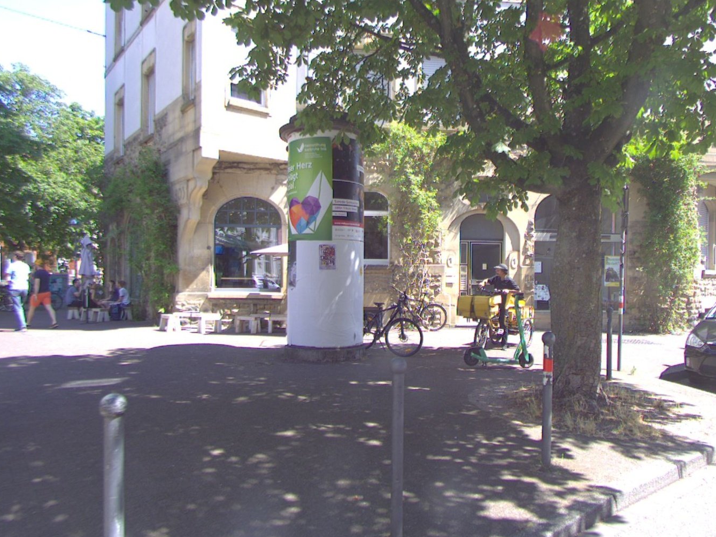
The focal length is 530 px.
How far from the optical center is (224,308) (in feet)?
46.3

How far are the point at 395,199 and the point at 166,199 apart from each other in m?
5.96

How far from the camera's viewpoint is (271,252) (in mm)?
13462

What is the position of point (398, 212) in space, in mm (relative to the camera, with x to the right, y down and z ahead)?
(1107, -1443, 14324)

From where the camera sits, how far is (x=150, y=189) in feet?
46.4

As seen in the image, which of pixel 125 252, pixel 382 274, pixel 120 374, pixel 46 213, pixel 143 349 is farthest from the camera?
pixel 46 213

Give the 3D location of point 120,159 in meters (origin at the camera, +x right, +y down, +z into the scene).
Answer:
(-8.24, -3.63, 18.90)

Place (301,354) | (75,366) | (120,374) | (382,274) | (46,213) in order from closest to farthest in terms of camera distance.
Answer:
1. (120,374)
2. (75,366)
3. (301,354)
4. (382,274)
5. (46,213)

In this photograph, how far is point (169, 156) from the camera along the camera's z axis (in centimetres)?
1444

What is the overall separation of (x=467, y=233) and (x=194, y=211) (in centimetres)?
729

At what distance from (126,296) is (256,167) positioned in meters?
6.41

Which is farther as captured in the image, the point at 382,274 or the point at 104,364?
the point at 382,274

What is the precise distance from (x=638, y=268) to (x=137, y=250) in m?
14.3

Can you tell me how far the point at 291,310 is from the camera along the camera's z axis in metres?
9.19

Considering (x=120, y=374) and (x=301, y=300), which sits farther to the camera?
(x=301, y=300)

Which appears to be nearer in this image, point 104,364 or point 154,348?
point 104,364

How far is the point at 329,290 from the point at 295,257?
79 cm

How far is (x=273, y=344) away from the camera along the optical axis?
1061cm

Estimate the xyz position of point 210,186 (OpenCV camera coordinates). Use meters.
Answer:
(-3.87, -2.07, 14.19)

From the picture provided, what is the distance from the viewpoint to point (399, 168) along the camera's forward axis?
14.4 meters

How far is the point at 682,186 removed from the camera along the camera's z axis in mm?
14400

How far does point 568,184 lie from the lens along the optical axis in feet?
18.5

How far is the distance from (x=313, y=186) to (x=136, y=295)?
9.58m
